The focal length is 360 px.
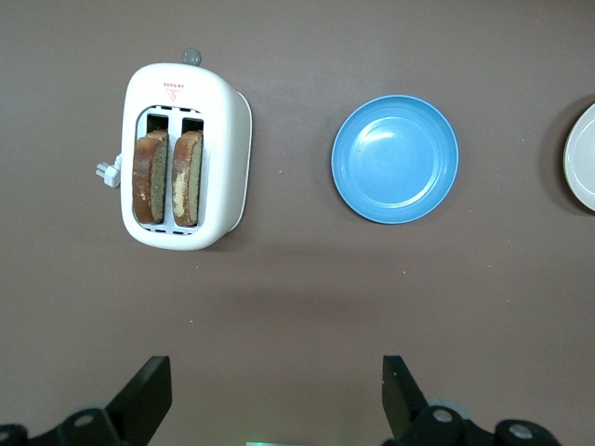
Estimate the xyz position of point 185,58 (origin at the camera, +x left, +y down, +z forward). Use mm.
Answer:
(143, -210, 444)

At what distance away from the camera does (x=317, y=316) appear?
0.628 m

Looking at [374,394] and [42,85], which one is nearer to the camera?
[42,85]

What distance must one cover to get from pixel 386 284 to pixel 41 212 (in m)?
0.594

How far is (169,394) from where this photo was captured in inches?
5.99

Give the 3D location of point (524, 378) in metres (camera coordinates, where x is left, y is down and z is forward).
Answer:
(-0.408, 0.276, 0.650)

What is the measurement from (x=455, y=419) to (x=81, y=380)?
0.743 metres

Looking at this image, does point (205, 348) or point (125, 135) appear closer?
point (125, 135)

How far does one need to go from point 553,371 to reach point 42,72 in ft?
3.287

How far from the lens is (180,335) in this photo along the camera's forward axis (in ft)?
2.088

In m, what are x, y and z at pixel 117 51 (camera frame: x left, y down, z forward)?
(0.283, -0.272, 0.553)

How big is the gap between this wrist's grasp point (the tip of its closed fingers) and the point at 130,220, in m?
0.343

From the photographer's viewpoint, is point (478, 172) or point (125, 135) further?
point (478, 172)

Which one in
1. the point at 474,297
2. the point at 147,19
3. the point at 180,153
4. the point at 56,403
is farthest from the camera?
the point at 56,403

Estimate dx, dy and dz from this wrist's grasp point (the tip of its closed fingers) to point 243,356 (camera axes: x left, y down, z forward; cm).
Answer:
(9.2, 16.9, 47.9)

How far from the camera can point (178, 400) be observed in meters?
0.660

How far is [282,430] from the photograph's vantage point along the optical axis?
2.199 ft

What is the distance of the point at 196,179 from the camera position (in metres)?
0.416

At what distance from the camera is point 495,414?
2.176 feet

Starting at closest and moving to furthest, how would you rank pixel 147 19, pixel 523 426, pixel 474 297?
pixel 523 426 → pixel 147 19 → pixel 474 297

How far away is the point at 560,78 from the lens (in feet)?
1.832

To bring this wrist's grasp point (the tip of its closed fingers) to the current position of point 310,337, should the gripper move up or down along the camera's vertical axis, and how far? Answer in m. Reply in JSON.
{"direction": "down", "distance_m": 0.133}

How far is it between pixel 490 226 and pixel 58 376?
810 millimetres

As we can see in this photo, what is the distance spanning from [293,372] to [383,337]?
0.173 m

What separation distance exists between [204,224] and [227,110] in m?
0.138

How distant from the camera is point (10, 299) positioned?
624 millimetres

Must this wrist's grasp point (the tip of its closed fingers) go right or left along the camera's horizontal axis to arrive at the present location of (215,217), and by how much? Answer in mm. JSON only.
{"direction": "left", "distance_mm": 94}
